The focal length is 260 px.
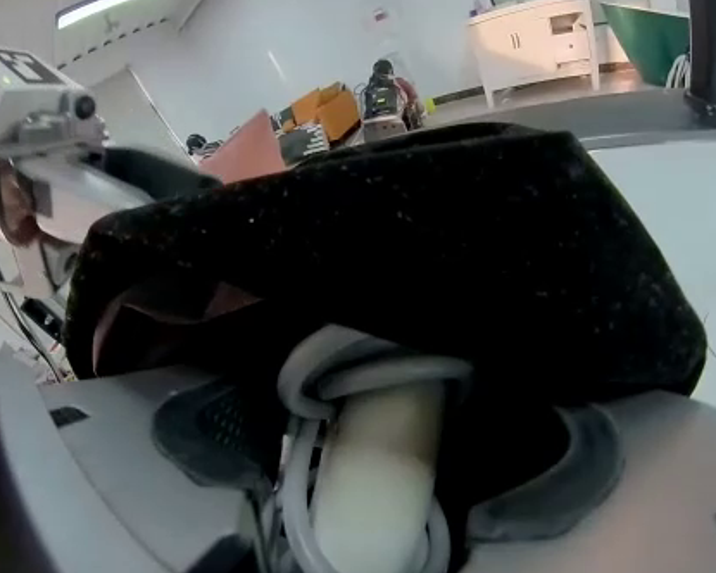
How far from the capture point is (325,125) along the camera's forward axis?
248.5 centimetres

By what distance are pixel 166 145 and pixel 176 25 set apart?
199.4cm

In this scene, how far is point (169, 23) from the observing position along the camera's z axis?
230.7cm

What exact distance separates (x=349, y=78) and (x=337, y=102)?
0.35m

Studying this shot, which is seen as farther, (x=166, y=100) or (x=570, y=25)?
(x=166, y=100)

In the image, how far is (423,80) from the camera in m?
2.12

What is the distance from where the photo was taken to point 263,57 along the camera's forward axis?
2549 mm

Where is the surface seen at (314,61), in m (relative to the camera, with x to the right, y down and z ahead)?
(-0.581, -2.625, 2.382)

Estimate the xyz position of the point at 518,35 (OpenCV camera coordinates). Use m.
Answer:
(1.187, -1.786, 1.149)

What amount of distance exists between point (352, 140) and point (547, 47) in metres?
2.11

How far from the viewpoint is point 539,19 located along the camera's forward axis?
98.6cm

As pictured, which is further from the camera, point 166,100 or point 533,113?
point 166,100

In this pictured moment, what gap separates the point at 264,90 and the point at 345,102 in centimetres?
145.1

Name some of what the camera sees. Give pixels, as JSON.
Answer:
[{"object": "black bag", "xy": [397, 237]}, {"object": "hair dryer", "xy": [368, 470]}]

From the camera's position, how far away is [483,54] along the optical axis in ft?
4.54

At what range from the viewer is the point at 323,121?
8.054 ft

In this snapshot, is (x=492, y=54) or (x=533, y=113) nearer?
(x=533, y=113)

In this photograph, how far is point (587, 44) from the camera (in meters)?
0.96
